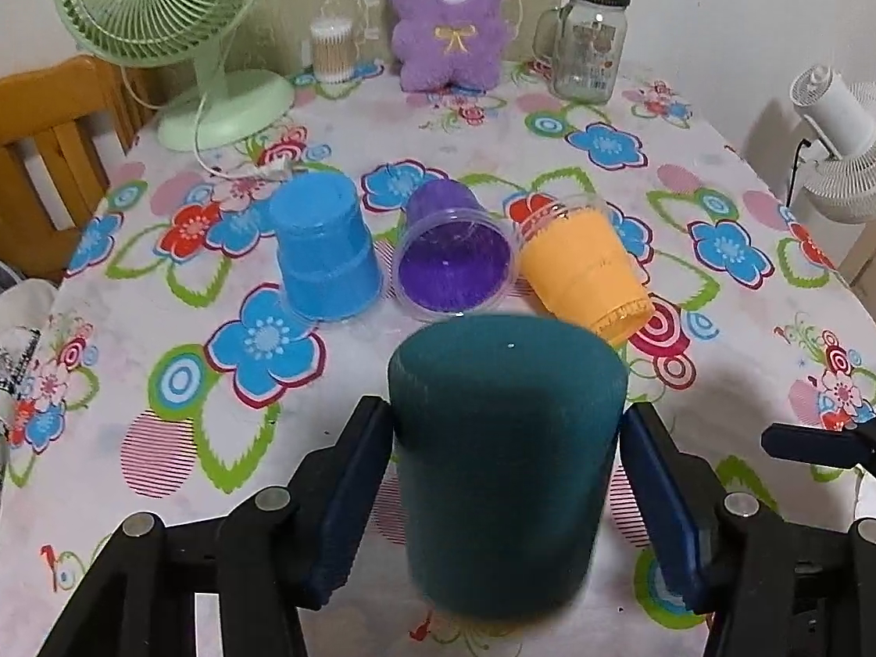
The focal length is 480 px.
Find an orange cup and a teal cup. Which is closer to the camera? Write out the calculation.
Orange cup: at (573, 260), depth: about 27.8 cm
Teal cup: at (508, 407), depth: about 10.3 cm
Comparison: 10.3 < 27.8
Closer to the camera: teal cup
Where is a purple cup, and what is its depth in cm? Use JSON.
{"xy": [456, 256], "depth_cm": 33.9}
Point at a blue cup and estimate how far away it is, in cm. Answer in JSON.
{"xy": [330, 274], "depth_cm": 26.8}
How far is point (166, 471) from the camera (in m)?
0.21
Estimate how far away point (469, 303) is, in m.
0.31
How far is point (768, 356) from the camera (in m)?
0.31
